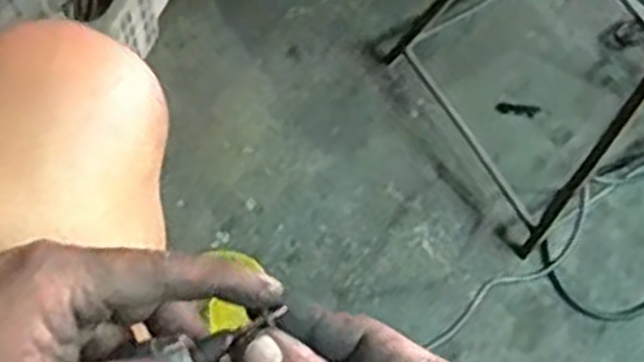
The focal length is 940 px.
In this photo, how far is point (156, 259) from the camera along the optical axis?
1.167ft

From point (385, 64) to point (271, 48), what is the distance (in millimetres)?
127

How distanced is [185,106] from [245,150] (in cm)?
8.1

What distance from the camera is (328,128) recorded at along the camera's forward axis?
39.62 inches

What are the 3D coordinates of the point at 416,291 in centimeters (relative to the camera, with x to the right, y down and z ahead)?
(9.6, 11.2, 97.1)

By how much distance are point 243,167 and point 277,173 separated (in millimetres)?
36

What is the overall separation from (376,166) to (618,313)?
287 mm

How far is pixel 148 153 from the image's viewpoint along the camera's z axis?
0.443m

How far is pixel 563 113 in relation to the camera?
3.422ft

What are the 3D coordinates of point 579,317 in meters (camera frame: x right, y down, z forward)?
(0.260, 0.137, 0.972)

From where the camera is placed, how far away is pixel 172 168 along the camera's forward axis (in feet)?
3.235

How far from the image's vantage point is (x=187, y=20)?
102.6 cm

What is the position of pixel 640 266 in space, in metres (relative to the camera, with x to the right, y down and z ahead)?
(0.328, 0.087, 0.991)

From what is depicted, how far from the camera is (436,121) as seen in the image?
1.020 metres

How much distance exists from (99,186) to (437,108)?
643 millimetres

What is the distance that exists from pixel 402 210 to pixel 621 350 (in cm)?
25.9

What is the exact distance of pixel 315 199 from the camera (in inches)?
38.80

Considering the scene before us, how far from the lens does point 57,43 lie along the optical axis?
0.423 meters
